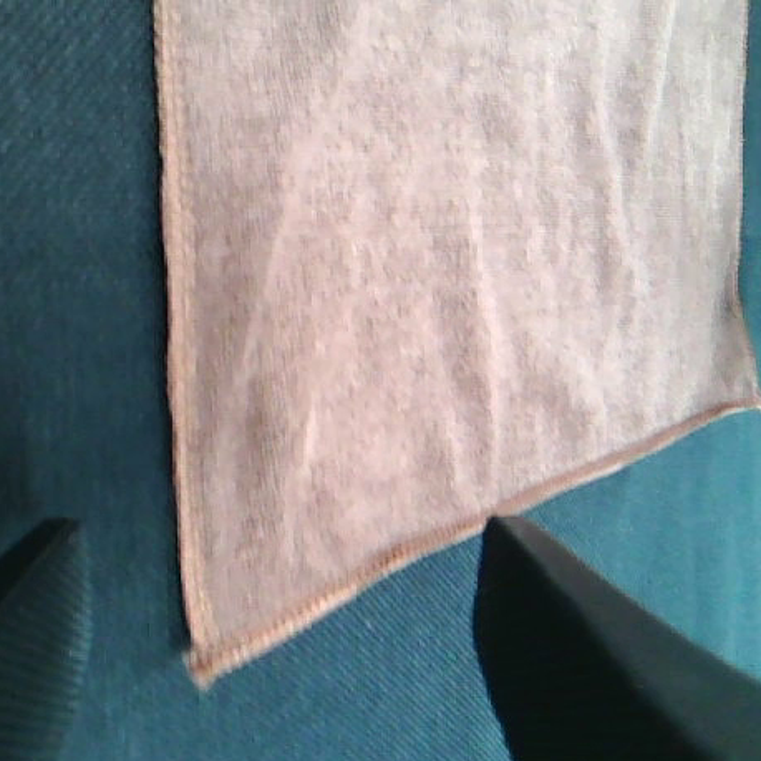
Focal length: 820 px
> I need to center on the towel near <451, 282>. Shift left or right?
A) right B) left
A
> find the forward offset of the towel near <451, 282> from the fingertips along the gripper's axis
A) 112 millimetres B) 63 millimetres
A
